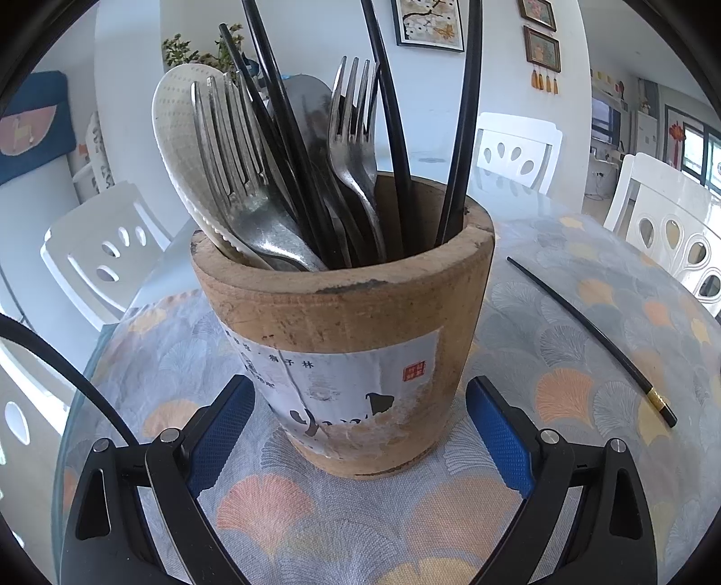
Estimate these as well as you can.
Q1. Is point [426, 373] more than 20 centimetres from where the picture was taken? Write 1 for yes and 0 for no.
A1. 0

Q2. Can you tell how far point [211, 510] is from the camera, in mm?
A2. 102

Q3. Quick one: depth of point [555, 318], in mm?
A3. 189

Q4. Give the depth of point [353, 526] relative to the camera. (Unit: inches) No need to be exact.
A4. 4

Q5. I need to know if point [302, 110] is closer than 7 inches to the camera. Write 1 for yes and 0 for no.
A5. 1

